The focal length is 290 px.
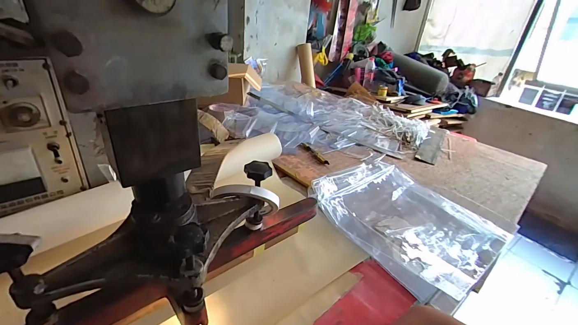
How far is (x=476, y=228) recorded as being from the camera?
1.914 ft

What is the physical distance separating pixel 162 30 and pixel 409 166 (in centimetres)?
73.7

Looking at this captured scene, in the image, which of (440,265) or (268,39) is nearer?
(440,265)

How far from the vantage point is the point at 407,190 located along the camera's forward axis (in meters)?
0.662

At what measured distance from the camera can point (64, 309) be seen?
0.914ft

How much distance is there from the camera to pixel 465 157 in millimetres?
884

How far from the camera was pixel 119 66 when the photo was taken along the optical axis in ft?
0.627

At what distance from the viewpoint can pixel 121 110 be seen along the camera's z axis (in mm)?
213

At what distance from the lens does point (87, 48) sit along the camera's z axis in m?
0.177

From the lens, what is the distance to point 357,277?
1.505ft

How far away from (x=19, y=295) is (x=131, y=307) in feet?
0.351

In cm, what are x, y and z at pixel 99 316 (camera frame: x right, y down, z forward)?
(-19.9, 16.1, 30.0)

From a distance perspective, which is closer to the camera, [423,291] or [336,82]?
[423,291]

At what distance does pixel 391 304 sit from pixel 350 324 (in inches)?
2.97

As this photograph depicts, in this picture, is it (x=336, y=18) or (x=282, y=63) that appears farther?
(x=336, y=18)

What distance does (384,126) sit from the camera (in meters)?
1.059

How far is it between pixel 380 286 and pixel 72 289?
39.8cm

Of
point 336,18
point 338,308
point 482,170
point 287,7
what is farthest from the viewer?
point 336,18

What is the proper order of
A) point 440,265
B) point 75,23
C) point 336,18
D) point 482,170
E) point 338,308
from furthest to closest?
point 336,18
point 482,170
point 440,265
point 338,308
point 75,23

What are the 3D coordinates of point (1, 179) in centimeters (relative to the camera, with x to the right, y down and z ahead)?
(-39.4, 2.4, 39.2)

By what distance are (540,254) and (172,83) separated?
7.226 feet

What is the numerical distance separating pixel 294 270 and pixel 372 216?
0.644 feet

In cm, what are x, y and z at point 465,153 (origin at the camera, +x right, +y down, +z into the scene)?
(56.2, -3.0, 91.2)
